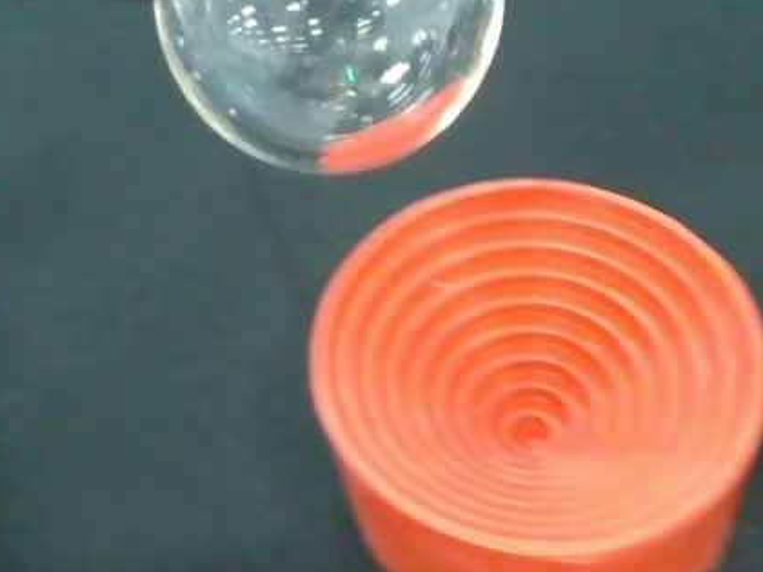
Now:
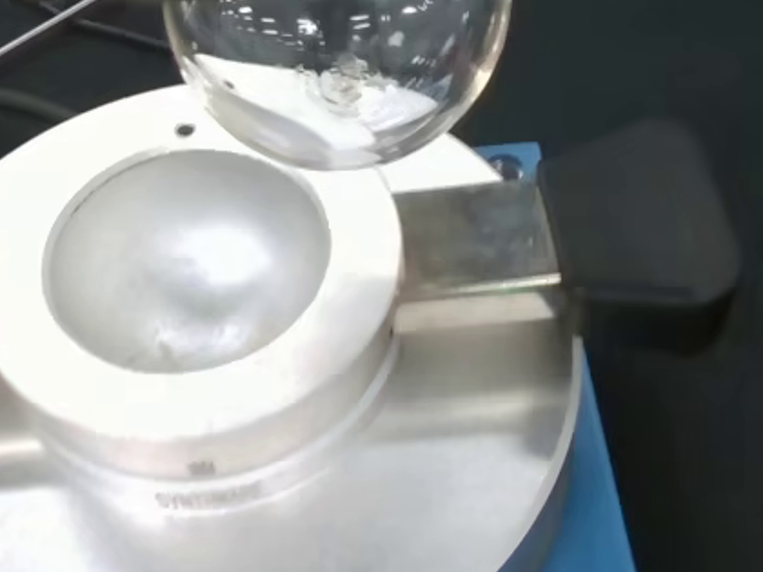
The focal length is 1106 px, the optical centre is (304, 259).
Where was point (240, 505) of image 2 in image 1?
out of view
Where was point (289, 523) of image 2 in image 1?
out of view
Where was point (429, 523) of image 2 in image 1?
out of view
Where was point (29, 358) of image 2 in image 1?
out of view
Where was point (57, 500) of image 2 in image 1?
out of view
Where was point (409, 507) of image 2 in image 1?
out of view
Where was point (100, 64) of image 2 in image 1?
out of view
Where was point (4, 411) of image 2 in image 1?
out of view
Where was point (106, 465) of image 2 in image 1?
out of view
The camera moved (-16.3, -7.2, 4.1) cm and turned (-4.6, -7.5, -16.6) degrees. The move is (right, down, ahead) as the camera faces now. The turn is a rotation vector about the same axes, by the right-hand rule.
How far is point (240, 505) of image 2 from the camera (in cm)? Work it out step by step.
Same point in image 1: out of view, so can't triangulate
Depth by eye ~ 19.7 cm
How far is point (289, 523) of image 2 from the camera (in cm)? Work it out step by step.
Same point in image 1: out of view, so can't triangulate
Depth by eye ~ 19.6 cm
